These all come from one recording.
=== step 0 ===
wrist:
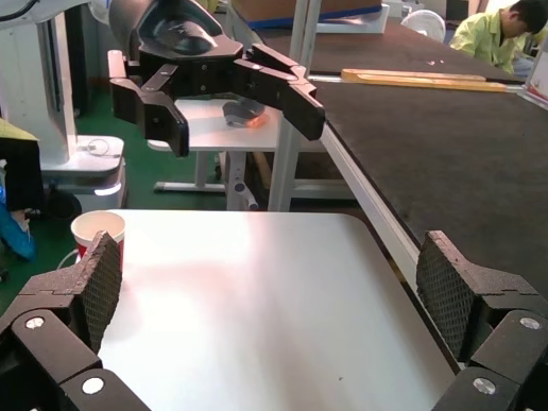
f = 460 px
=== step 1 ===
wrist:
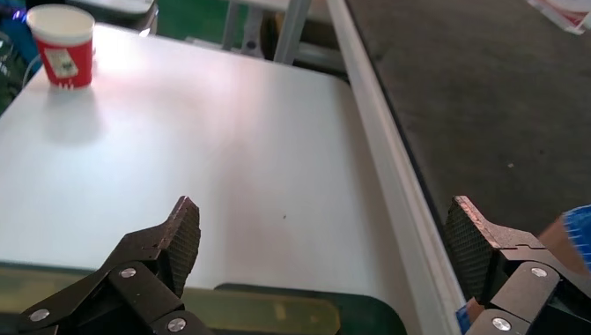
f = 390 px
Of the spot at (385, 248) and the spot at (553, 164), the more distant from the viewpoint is the spot at (385, 248).
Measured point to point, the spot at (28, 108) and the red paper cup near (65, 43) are 11.0 centimetres apart.
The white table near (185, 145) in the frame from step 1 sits 58.7 centimetres from the camera.
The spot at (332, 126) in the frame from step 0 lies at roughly 86.6 centimetres from the camera.
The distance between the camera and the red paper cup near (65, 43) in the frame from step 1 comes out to 55.5 centimetres.
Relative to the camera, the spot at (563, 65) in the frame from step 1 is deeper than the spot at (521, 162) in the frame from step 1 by 27.2 centimetres.
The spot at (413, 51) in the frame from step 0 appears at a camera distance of 150.5 centimetres.
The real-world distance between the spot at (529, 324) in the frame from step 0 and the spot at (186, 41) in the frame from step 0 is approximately 29.6 centimetres.
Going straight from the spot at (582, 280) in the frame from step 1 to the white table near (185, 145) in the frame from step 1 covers 55.0 centimetres.
